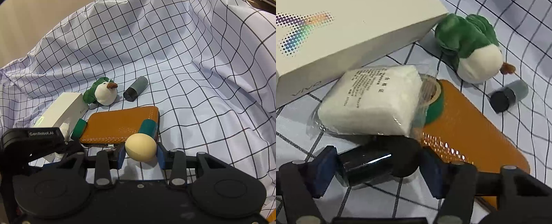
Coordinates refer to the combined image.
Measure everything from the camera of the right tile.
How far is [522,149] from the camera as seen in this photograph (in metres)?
0.287

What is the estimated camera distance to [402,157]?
0.143 m

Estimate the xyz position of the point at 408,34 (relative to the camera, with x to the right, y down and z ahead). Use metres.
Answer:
(-0.004, -0.068, 0.203)

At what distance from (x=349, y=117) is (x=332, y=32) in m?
0.053

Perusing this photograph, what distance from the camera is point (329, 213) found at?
13.5 centimetres

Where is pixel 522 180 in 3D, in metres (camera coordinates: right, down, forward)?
(0.046, 0.029, 0.091)

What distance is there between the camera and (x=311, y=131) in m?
0.157

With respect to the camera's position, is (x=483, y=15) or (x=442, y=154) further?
(x=483, y=15)

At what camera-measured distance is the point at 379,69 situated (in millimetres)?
164

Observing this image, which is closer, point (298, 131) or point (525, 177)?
point (525, 177)

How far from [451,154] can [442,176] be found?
3.39 inches

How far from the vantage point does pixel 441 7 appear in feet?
0.724

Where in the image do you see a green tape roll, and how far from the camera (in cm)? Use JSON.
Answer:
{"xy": [434, 105], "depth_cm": 17.8}

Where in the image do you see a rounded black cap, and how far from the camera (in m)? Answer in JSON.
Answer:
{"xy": [364, 164], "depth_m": 0.137}

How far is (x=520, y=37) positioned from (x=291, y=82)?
36.6 centimetres

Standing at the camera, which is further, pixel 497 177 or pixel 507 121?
pixel 507 121

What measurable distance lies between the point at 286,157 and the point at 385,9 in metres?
0.131

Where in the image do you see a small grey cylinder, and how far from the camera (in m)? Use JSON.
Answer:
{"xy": [508, 95], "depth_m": 0.270}

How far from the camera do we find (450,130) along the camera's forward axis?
0.658ft

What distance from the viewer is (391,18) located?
6.71 inches
